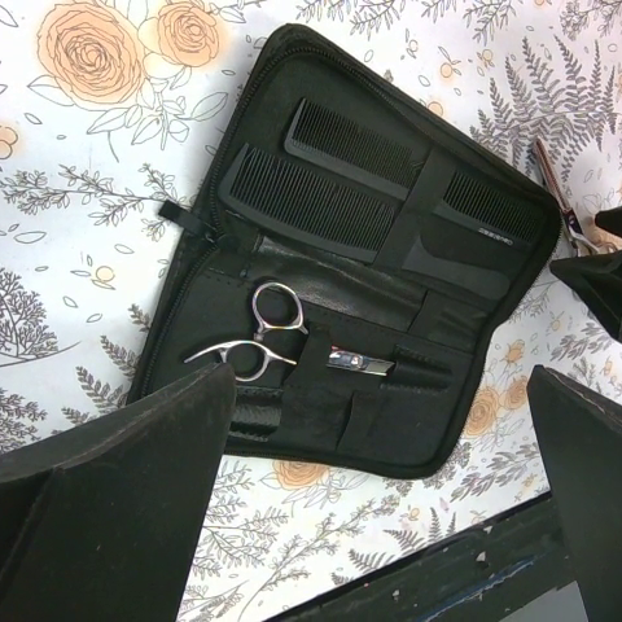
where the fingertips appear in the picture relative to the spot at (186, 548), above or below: above
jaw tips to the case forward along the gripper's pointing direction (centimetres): 14
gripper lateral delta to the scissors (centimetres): 3 left
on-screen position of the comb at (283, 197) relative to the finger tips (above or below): above
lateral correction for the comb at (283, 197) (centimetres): 5 left
